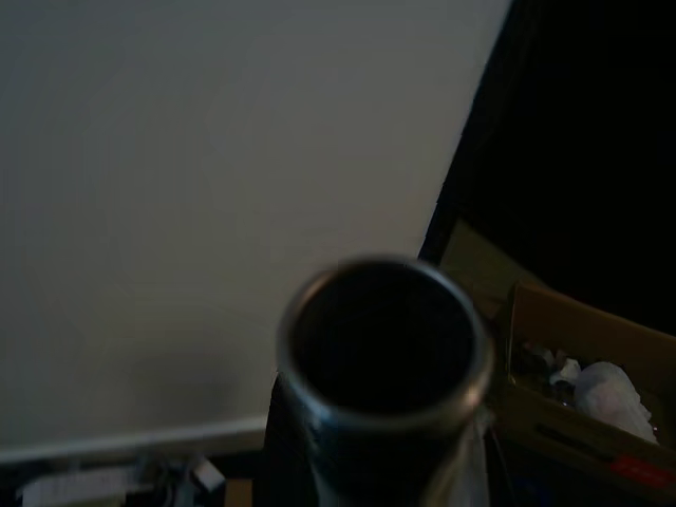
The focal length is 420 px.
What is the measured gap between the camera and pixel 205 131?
0.342 meters

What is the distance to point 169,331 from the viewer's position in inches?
19.39

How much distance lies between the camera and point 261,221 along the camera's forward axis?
0.416 m

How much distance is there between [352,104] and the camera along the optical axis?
13.93 inches

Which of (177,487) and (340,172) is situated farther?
(177,487)

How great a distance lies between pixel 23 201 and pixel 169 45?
0.610 ft

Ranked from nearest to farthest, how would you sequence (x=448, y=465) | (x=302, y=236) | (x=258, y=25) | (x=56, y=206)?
1. (x=448, y=465)
2. (x=258, y=25)
3. (x=56, y=206)
4. (x=302, y=236)

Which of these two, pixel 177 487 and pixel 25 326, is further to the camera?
pixel 177 487

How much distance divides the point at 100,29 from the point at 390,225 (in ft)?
0.994

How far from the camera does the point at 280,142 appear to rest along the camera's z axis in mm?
364

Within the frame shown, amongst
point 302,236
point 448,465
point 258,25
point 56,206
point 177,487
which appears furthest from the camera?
point 177,487

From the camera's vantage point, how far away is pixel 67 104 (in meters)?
0.305

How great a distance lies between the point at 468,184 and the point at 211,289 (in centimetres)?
29.4

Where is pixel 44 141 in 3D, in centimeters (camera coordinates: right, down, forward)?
(-22.8, -9.0, 31.9)

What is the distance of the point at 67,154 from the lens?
0.331 metres

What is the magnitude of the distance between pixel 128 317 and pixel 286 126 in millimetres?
282

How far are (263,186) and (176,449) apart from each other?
0.502 meters

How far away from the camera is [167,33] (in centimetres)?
28.8

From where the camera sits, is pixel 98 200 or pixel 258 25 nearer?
pixel 258 25

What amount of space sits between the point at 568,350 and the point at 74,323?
934 mm

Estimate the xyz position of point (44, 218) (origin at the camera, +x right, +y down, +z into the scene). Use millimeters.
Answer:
(-259, -35, 364)

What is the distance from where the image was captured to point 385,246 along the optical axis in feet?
1.562

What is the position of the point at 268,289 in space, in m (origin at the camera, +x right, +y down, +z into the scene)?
(-0.082, 0.037, 0.481)
